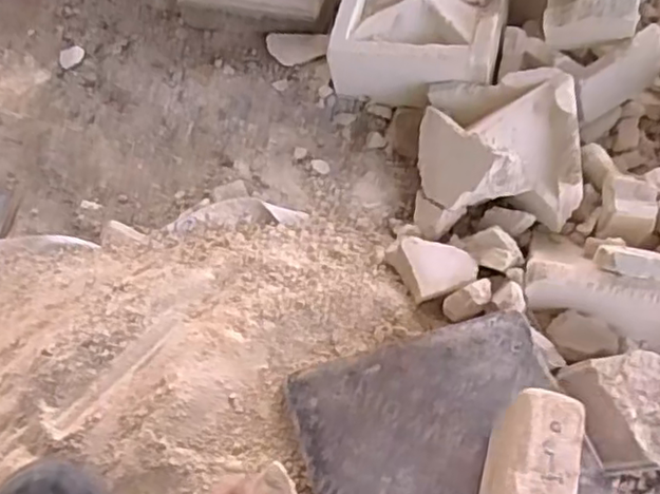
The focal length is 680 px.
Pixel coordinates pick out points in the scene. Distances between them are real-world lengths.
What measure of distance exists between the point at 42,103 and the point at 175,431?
0.554 metres

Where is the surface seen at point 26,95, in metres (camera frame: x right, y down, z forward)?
(-0.424, -0.212, 0.950)

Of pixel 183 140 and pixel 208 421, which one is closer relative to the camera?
pixel 208 421

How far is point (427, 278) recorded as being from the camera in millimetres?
711

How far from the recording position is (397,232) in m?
0.800

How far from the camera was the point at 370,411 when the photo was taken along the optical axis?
0.625m

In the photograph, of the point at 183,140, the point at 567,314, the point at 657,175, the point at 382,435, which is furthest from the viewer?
the point at 183,140

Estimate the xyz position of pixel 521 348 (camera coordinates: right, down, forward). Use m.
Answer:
(0.182, 0.097, 0.655)

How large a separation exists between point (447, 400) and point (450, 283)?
0.135 metres

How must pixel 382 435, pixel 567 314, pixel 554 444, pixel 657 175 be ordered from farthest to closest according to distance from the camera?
pixel 657 175, pixel 567 314, pixel 382 435, pixel 554 444

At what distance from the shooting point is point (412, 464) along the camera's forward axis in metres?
0.600

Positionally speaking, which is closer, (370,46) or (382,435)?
(382,435)

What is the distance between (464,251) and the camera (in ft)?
2.428

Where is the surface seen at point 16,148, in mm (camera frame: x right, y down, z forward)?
(-418, -131, 903)

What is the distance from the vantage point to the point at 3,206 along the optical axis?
847mm

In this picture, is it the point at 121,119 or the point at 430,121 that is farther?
the point at 121,119

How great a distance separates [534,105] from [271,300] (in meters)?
0.364

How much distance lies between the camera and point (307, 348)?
0.678 m

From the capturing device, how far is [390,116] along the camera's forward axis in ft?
2.923

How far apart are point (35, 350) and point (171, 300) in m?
0.142

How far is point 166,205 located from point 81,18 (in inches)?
15.21

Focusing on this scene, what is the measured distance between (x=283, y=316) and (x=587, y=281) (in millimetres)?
302

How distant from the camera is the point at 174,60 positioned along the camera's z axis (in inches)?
38.00
